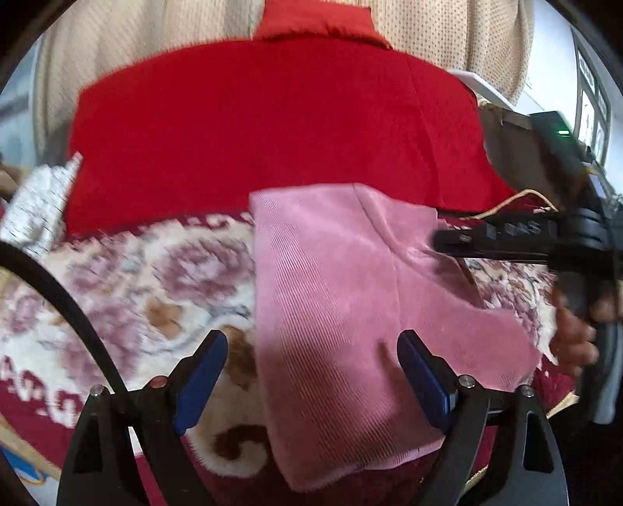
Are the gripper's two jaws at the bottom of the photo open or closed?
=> The two jaws are open, with a wide gap between them.
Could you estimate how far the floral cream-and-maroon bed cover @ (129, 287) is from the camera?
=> 9.7 in.
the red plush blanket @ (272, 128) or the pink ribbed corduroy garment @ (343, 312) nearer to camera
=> The pink ribbed corduroy garment.
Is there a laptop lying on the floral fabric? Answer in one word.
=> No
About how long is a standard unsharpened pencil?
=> A standard unsharpened pencil is about 19 centimetres long.
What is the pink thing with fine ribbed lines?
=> It is a piece of ribbed cloth, possibly a garment.
